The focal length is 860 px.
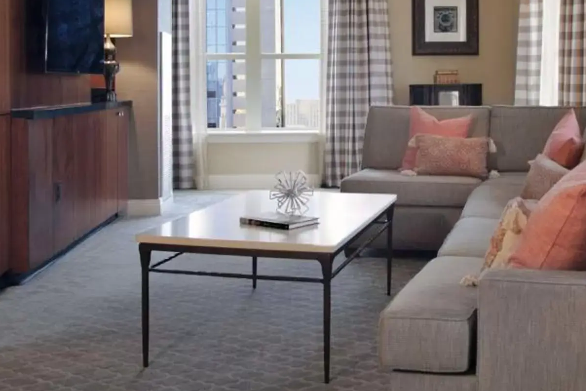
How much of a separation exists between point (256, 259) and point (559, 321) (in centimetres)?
275

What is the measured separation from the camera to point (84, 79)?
19.8 feet

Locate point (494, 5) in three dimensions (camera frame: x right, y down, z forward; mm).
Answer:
(1986, -1876, 8293)

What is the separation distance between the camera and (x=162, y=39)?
23.2ft

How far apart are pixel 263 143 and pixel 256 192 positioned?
13.8 ft

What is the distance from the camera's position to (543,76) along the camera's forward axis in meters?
7.09

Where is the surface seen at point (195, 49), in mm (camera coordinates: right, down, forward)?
(-941, -1422, 8381)

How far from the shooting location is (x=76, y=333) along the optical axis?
371cm

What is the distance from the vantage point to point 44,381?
3.12 metres

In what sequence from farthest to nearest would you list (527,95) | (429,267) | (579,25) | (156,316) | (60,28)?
1. (527,95)
2. (579,25)
3. (60,28)
4. (156,316)
5. (429,267)

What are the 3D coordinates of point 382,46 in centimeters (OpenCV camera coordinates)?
(87, -145, 822)

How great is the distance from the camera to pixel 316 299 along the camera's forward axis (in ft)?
13.7

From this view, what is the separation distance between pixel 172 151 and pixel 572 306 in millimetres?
6386

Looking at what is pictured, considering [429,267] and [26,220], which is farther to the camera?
[26,220]

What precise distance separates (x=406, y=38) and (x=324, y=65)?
0.87 metres

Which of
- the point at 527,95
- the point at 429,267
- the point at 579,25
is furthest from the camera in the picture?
the point at 527,95

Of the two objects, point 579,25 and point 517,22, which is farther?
point 517,22

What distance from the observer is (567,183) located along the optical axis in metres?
2.45

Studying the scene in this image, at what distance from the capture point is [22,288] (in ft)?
14.9

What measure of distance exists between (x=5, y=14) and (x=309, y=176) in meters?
4.48

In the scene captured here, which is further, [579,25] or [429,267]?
[579,25]

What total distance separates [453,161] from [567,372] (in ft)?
11.1

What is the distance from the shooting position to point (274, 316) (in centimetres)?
390
